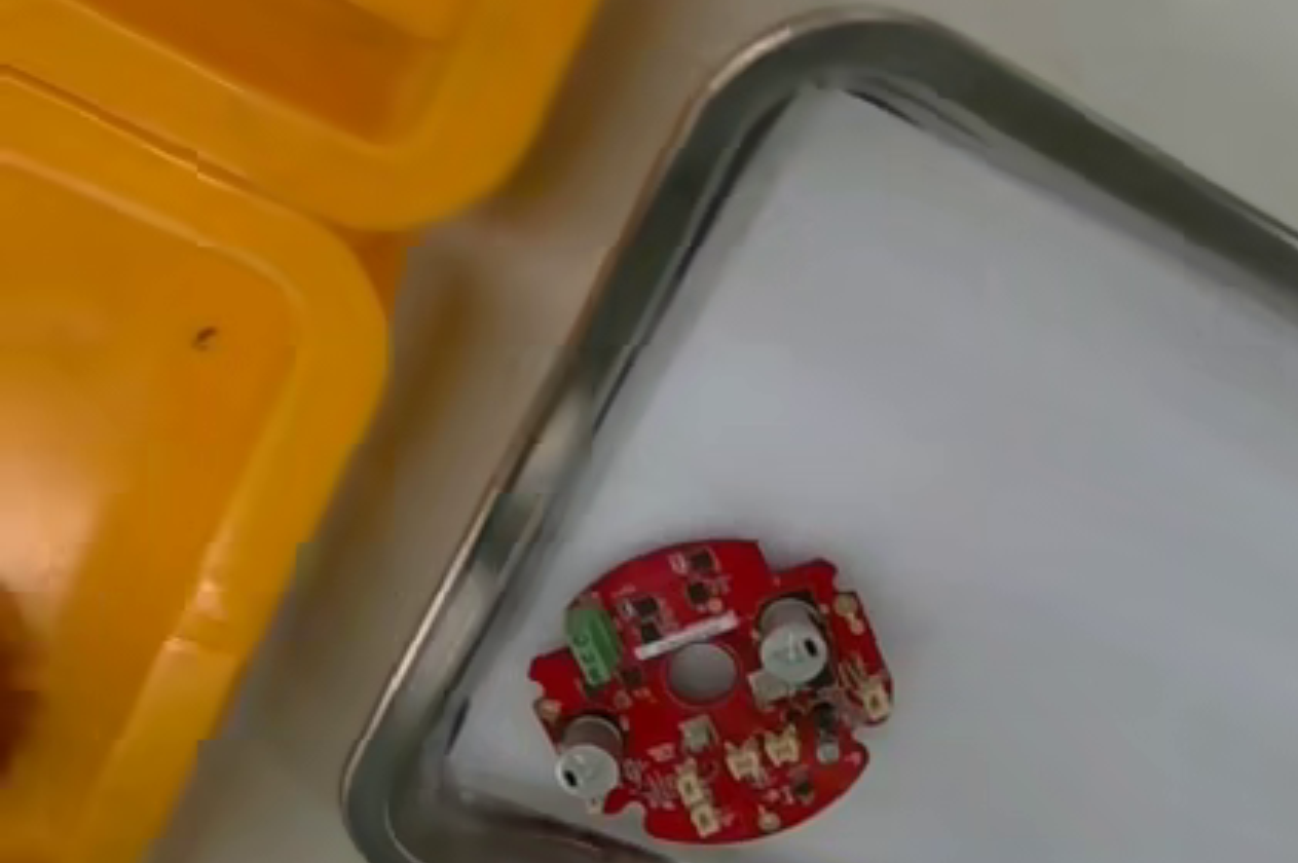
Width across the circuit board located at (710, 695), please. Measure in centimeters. 8.8
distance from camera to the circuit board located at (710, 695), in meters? 0.324
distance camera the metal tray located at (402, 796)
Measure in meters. 0.317
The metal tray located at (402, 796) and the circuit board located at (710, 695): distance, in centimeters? 8.5
